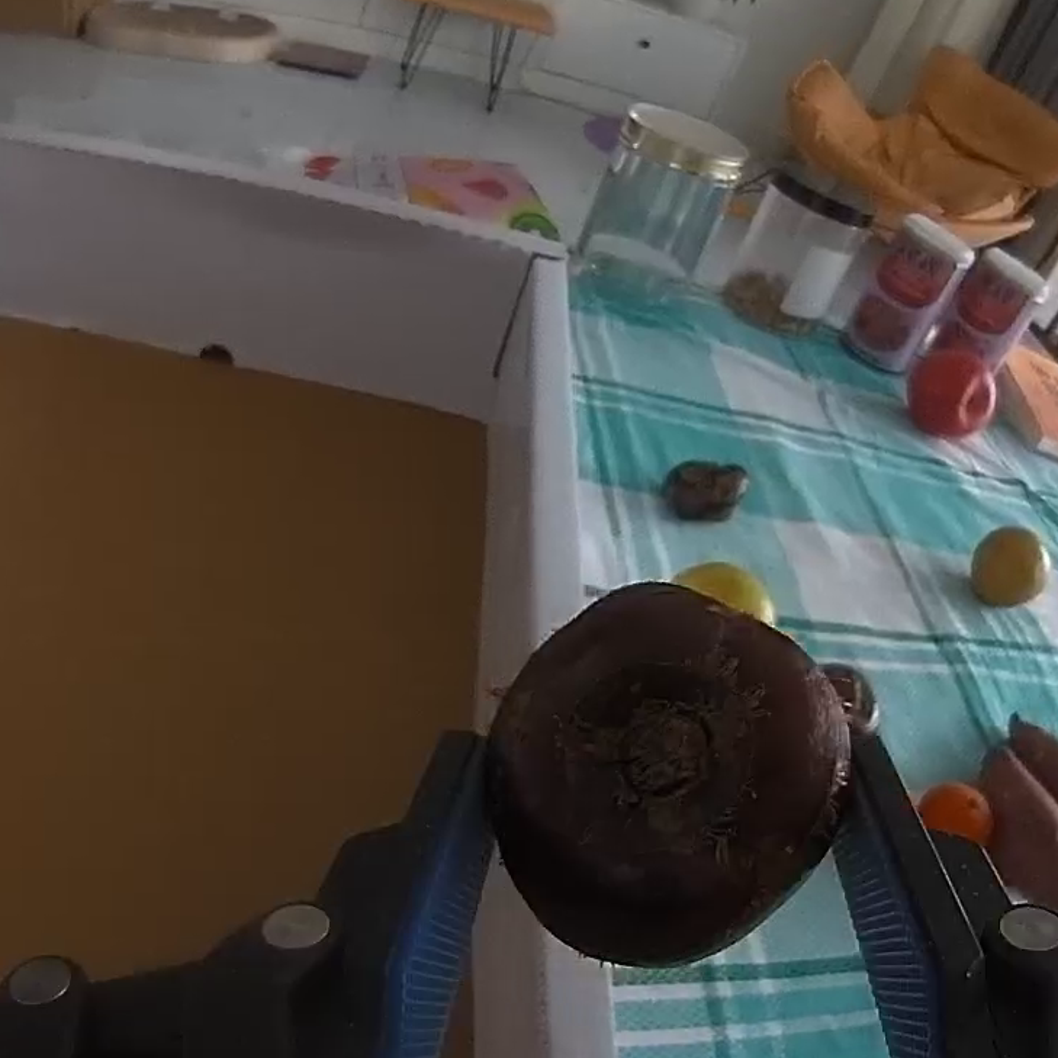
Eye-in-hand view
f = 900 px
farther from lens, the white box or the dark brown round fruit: the white box
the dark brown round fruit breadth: 0.049m
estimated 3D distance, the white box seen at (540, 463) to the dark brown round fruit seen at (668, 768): 0.196m
